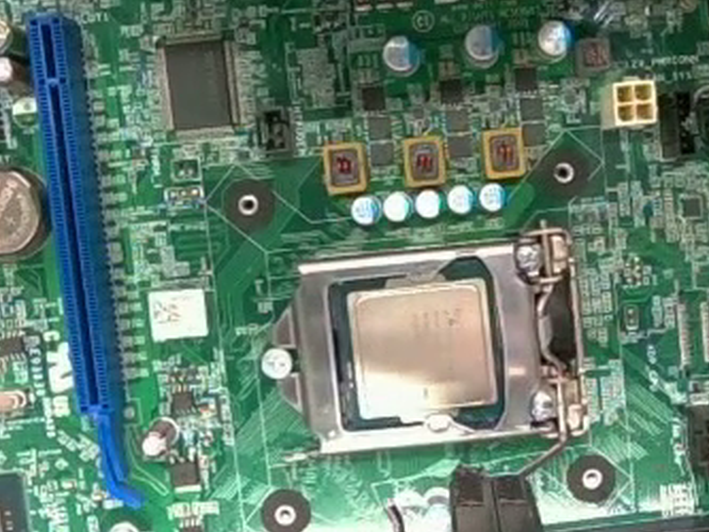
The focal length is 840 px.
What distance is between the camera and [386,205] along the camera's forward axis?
0.192 metres

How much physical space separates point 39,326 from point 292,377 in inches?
2.40

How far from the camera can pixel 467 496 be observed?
15.0 cm

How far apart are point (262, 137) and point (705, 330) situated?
0.378 ft

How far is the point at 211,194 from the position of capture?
0.203 metres

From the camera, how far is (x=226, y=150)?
202mm

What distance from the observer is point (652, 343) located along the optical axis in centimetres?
19.9

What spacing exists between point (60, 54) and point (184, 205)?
43mm

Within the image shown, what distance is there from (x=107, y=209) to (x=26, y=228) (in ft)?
0.058

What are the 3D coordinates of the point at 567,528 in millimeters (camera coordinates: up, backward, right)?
(-65, -204, 52)

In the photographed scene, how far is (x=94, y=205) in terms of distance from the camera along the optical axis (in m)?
0.201

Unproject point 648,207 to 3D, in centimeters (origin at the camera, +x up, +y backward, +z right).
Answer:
(1.4, -19.6, 7.1)

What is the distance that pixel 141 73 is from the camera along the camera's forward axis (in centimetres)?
20.2

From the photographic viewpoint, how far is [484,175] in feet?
0.648

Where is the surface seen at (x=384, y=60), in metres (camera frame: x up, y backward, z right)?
(0.046, -0.190, 0.007)

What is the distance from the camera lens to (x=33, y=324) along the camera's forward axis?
20.9 cm

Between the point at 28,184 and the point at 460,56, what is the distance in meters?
0.103

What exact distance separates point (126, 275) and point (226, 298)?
2.4 cm
